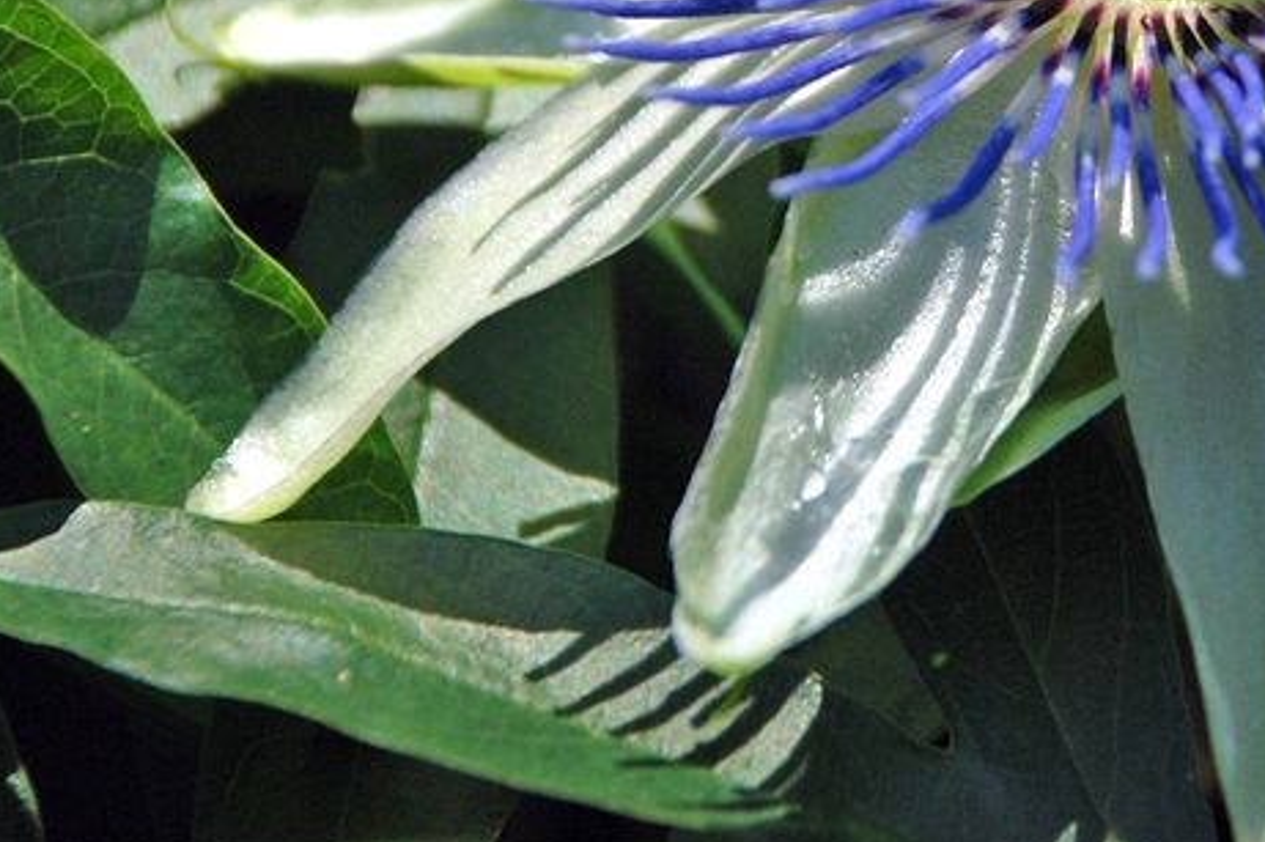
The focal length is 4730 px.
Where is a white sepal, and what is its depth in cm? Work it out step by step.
Position in the image: (868, 390)
Endpoints: (703, 659), (989, 100)
Apparent size = √((989 - 703)² + (659 - 100)²) = 628 px
Physical size ≈ 2.2 cm
Depth = focal length · physical size / apparent size = 4730 · 2.2 / 628 = 16.6 cm
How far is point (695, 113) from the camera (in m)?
0.175
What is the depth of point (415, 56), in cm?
18.0
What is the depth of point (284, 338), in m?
0.169
